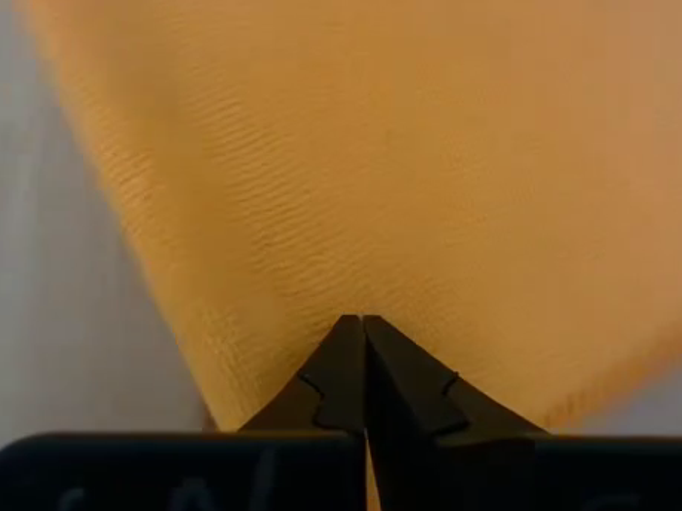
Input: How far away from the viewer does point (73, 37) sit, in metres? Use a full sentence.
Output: Point (73, 37) appears at a camera distance of 0.110 metres.
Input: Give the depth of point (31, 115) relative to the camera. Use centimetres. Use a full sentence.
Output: Relative to the camera, point (31, 115) sits at a depth of 10.9 centimetres.
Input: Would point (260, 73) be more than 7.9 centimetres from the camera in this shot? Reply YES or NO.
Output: YES
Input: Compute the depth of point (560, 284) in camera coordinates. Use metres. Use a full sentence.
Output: The distance between the lens and point (560, 284) is 0.122 metres.
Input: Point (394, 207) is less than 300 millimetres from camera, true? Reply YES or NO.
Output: YES
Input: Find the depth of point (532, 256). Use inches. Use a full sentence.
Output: Point (532, 256) lies at roughly 4.8 inches from the camera.
